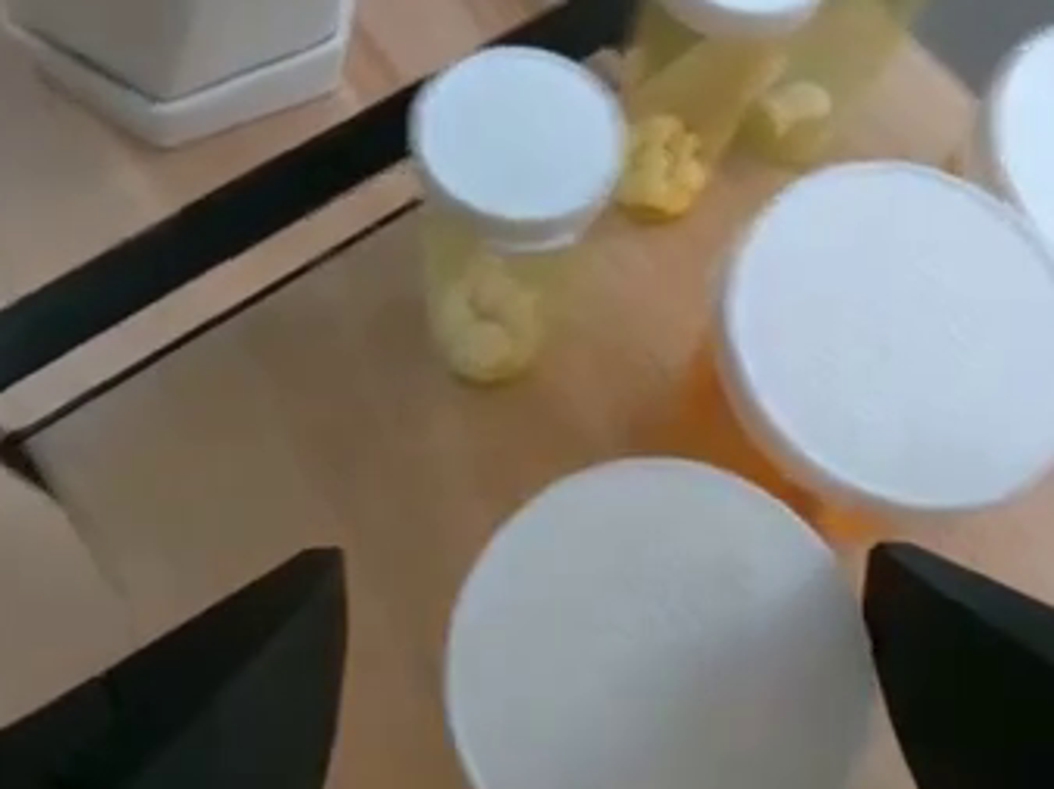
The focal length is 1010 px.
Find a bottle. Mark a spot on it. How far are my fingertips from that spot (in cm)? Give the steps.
Where the fingertips would meet: at (623, 583), depth ~ 10.9 cm
Bottle: at (516, 116), depth ~ 12.8 cm
Forward = object depth - fingertip depth = 12.8 - 10.9 = 1.9 cm
Right of the fingertips ~ -1.2 cm
Down from the fingertips ~ -5.6 cm
Distance = sqrt(forward**2 + right**2 + down**2) = sqrt(1.9**2 + (-1.2)**2 + (-5.6)**2) = 6.0 cm
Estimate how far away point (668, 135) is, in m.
0.178
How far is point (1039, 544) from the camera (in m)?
0.181
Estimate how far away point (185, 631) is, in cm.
8.2
